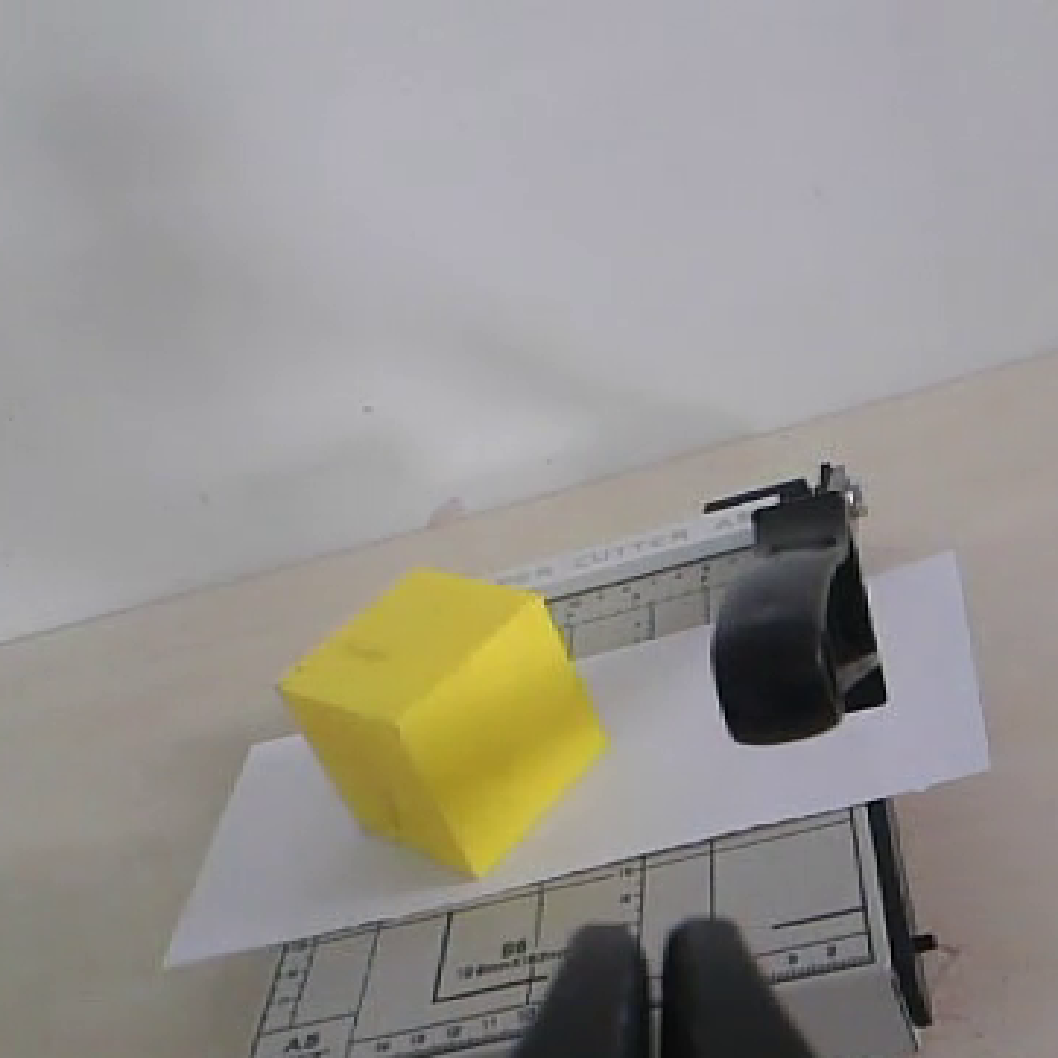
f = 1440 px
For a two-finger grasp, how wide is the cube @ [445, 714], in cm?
8.4 centimetres.
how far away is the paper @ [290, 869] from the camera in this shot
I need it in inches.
17.6 inches.
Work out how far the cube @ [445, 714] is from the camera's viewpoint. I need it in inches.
15.5 inches.
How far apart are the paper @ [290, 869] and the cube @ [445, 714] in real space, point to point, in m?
0.092 metres.
